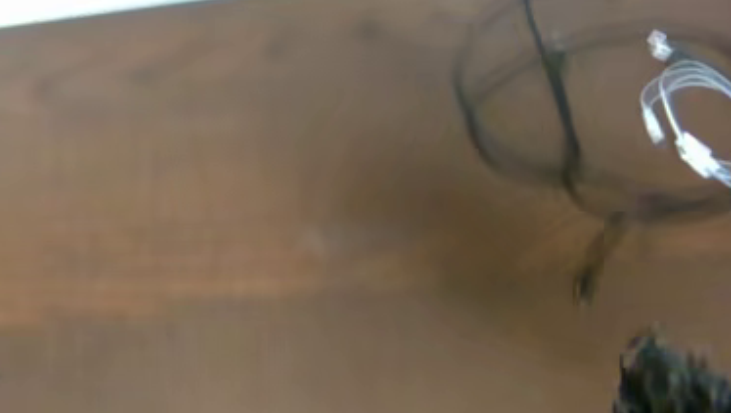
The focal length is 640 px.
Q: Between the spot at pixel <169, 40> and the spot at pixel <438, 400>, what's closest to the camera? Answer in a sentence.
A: In the comparison between the spot at pixel <169, 40> and the spot at pixel <438, 400>, the closer to the camera is the spot at pixel <438, 400>.
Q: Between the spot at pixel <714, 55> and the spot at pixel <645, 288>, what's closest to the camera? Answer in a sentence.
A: In the comparison between the spot at pixel <714, 55> and the spot at pixel <645, 288>, the closer to the camera is the spot at pixel <645, 288>.
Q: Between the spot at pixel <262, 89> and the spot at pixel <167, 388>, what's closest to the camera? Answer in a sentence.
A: In the comparison between the spot at pixel <262, 89> and the spot at pixel <167, 388>, the closer to the camera is the spot at pixel <167, 388>.
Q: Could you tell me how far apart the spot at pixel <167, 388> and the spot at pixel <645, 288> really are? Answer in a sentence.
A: Taking depth into account, the spot at pixel <167, 388> and the spot at pixel <645, 288> are 36.4 centimetres apart.
